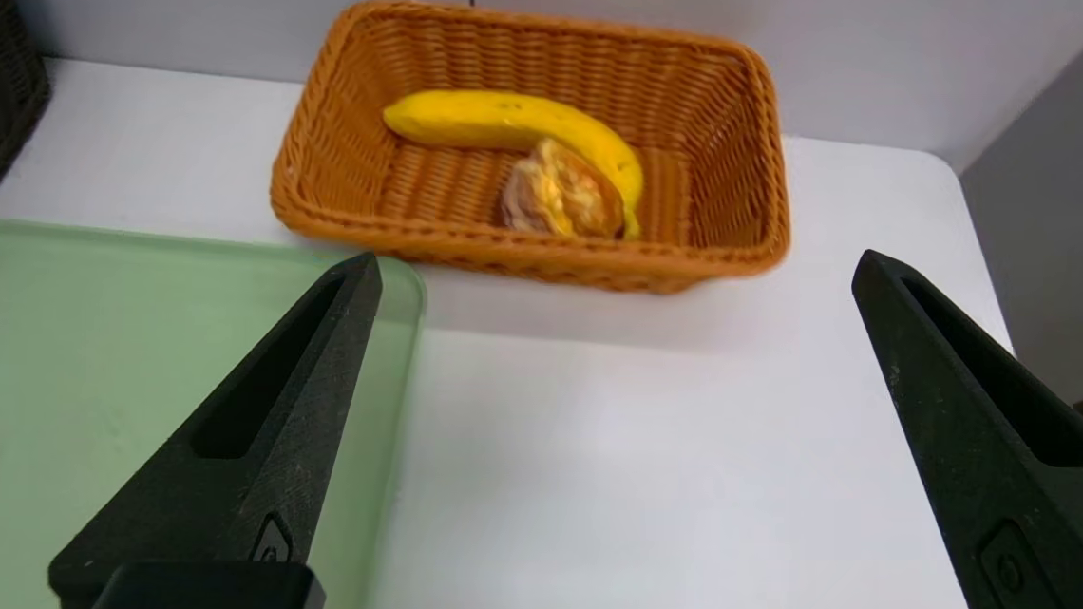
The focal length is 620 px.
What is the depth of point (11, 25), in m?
0.414
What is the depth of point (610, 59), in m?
0.434
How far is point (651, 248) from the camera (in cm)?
33.8
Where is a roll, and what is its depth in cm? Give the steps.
Position in the image: (560, 201)
Edge pixels: (507, 180), (616, 197)
Span in the image = √((616 - 507)² + (197 - 180)²) = 110 px
True span ≈ 6.8 cm
Depth = focal length × true span / span in the image = 620 × 6.8 / 110 = 38.3 cm
